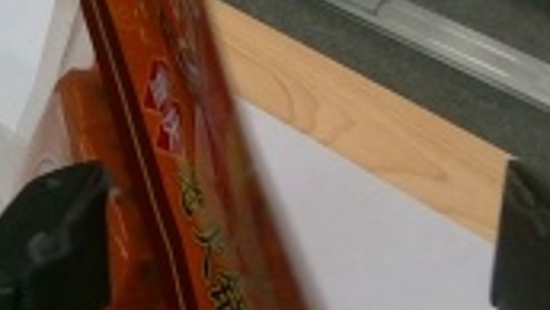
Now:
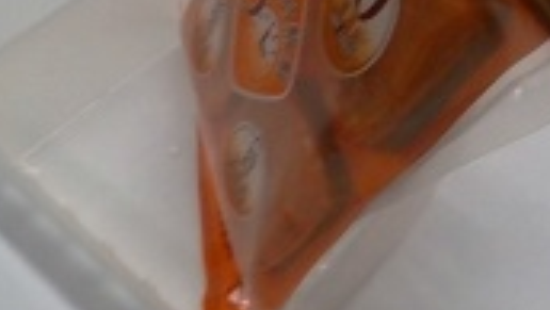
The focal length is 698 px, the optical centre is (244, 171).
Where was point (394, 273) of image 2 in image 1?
out of view
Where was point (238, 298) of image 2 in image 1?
out of view
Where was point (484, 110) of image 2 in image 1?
out of view
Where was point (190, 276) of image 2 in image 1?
out of view
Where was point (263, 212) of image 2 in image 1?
out of view
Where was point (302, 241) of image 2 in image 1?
out of view
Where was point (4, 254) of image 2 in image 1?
out of view
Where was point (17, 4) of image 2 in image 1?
out of view
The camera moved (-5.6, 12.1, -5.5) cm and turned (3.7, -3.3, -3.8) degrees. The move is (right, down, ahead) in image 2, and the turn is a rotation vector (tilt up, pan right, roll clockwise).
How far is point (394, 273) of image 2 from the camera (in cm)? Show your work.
In image 1: out of view, so can't triangulate
Depth ≈ 28.9 cm
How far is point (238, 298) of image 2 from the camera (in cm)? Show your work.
In image 1: out of view, so can't triangulate
Depth ≈ 27.5 cm
